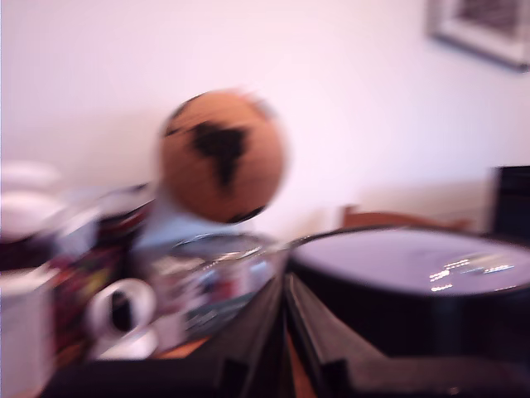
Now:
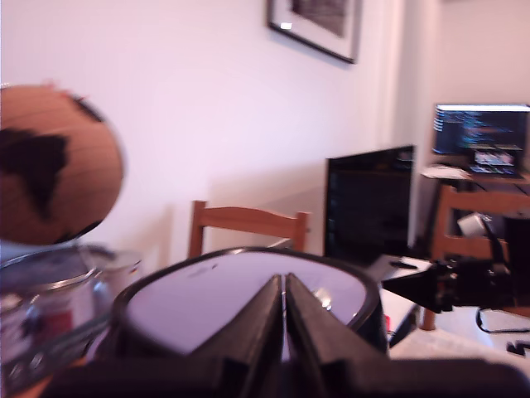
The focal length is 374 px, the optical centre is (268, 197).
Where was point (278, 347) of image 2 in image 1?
on the gripper
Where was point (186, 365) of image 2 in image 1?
on the gripper
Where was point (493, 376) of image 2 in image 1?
on the gripper
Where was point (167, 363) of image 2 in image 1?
on the gripper
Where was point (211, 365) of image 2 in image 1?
on the gripper
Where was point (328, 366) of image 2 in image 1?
on the gripper
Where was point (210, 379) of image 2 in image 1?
on the gripper
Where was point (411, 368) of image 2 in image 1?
on the gripper
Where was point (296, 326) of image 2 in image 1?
on the gripper
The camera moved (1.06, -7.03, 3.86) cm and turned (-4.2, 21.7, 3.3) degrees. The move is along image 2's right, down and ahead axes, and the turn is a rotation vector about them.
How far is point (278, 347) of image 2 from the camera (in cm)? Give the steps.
Match in image 1: it moves with the camera, so can't triangulate
Depth by eye: about 11.3 cm
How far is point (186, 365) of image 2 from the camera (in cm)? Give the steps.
Match in image 1: it moves with the camera, so can't triangulate
Depth by eye: about 5.7 cm
